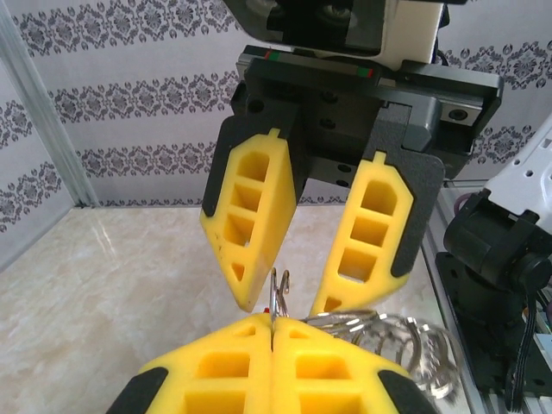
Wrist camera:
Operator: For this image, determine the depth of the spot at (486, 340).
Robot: 0.365m
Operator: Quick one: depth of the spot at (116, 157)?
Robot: 0.753m
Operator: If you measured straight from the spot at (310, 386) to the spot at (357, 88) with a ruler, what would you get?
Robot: 0.096m
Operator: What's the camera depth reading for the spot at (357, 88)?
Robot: 0.117m
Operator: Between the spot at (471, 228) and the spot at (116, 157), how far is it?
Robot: 0.700m
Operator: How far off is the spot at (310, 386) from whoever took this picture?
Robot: 0.059m
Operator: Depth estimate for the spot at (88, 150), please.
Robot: 0.755m
